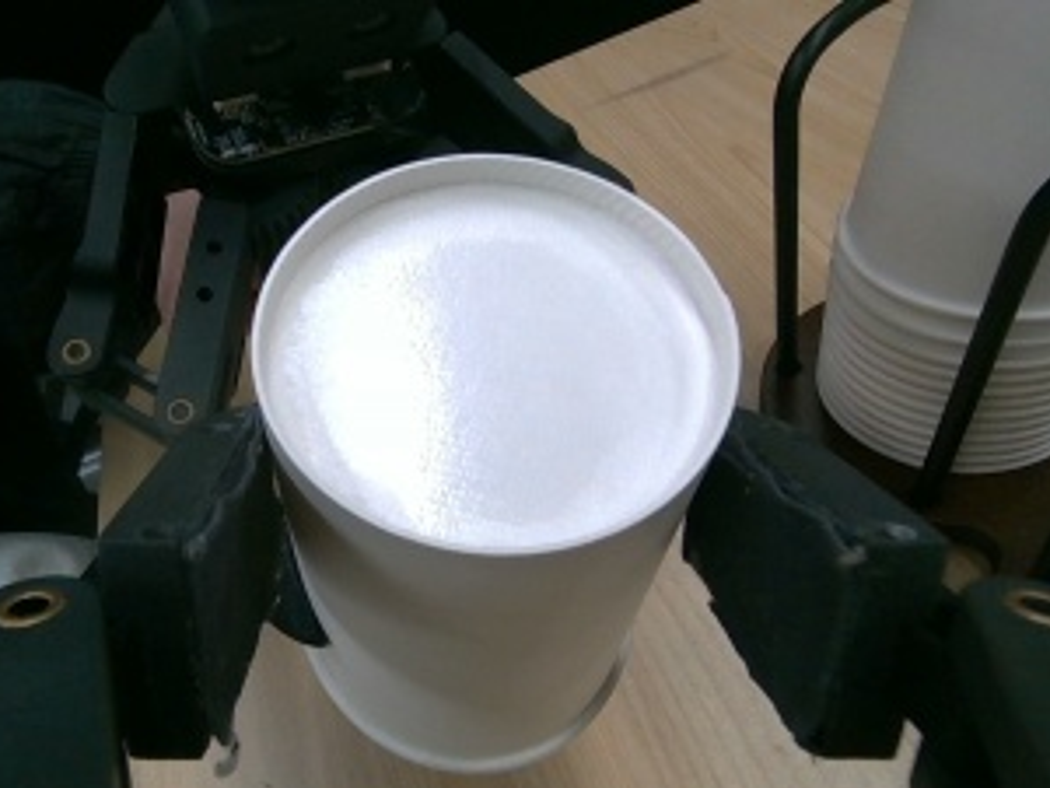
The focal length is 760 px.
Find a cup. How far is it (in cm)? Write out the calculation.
Position in the image: (498, 327)
Edge pixels: (254, 361), (669, 539)
Apparent size = √((669 - 254)² + (539 - 361)²) = 452 px
Physical size ≈ 5.0 cm
Distance from the camera = focal length × physical size / apparent size = 760 × 5.0 / 452 = 8.4 cm
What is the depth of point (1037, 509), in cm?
21.5
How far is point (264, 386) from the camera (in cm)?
8.5
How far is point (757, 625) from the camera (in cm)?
8.4
